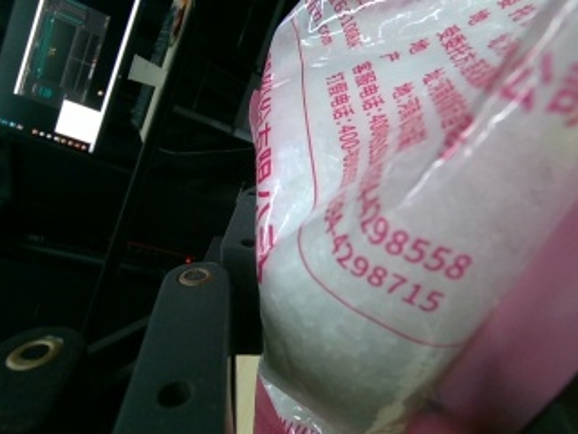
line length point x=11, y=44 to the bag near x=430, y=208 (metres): 1.736
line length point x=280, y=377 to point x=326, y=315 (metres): 0.022
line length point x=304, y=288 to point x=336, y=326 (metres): 0.008
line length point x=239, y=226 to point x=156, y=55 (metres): 1.492
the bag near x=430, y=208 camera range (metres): 0.054
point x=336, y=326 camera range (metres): 0.065
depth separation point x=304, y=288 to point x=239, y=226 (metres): 0.033
